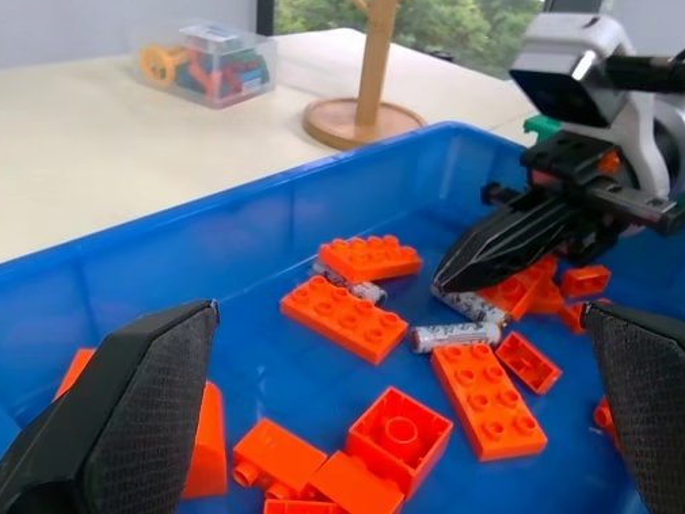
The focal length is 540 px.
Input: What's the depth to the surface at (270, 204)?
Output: 28.6 centimeters
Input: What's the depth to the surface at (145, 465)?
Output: 7.0 centimeters
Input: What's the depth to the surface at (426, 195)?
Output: 39.9 centimeters
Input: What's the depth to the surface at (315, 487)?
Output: 18.9 centimeters
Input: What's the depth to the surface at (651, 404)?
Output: 7.8 centimeters
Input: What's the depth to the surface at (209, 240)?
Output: 26.5 centimeters
